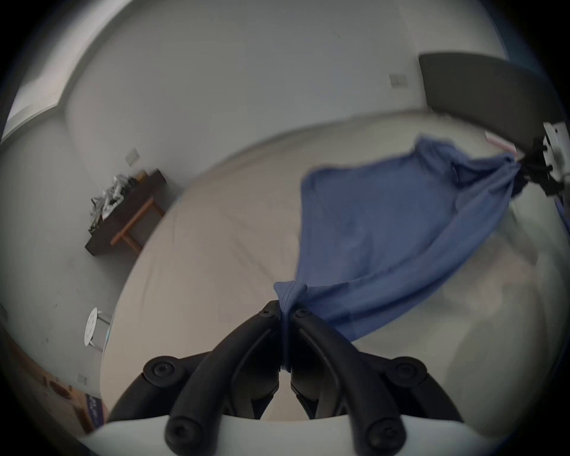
Input: I wonder if the surface at (309, 227) is further away from the camera than the surface at (152, 286).
Output: No.
Input: Guess how far the surface at (393, 340) is from the lens. (in centimeters) No need to be exact.
Output: 15 centimetres.
Input: When you look at this photo, can you tell me which of the two, the surface at (239, 220) or the surface at (164, 311), is positioned farther away from the camera that took it?
Output: The surface at (239, 220).
Input: Where along the depth axis is the surface at (171, 338), counting from the camera? (in centimeters) No need to be exact.
Output: 25 centimetres.
Input: Using depth, how far is the surface at (203, 194) from the surface at (152, 286)? (in centimeters) No need to be exact.
Output: 51 centimetres.
